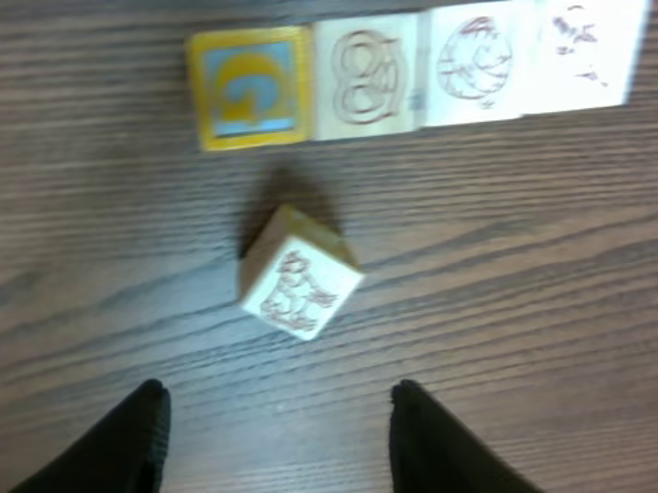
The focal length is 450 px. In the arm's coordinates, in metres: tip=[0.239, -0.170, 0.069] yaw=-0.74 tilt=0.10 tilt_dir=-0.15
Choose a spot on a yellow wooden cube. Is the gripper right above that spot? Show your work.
Yellow wooden cube: at (248, 62)
Where the gripper would land: (257, 291)
Error right in the picture ≈ -0.003 m
Error up in the picture ≈ 0.067 m
Picture right, in the arm's axes = (cos(yaw), sin(yaw)) = (cos(-0.74), sin(-0.74)) = (0.738, -0.674)
Picture up, in the arm's axes = (-sin(yaw), cos(yaw)) = (0.674, 0.738)
Move = error right × picture right + error up × picture up = -0.003 × (0.738, -0.674) + 0.067 × (0.674, 0.738) = (0.043, 0.051) m
Target = tip + move = (0.239, -0.170) + (0.043, 0.051) = (0.282, -0.119) m
Length of the move = √(0.043² + 0.051²) = 0.067 m
Lined up (within 0.02 m)? 0.067 ≥ 0.02, so no
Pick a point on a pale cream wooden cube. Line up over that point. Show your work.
Pale cream wooden cube: at (300, 280)
Where the gripper would land: (257, 291)
Error right in the picture ≈ 0.013 m
Error up in the picture ≈ 0.005 m
Picture right, in the arm's axes = (cos(yaw), sin(yaw)) = (cos(-0.74), sin(-0.74)) = (0.738, -0.674)
Picture up, in the arm's axes = (-sin(yaw), cos(yaw)) = (0.674, 0.738)
Move = error right × picture right + error up × picture up = 0.013 × (0.738, -0.674) + 0.005 × (0.674, 0.738) = (0.013, -0.005) m
Target = tip + move = (0.239, -0.170) + (0.013, -0.005) = (0.252, -0.175) m
Length of the move = √(0.013² + (-0.005)²) = 0.014 m
Lined up already (within 0.02 m)? 0.014 < 0.02, so yes
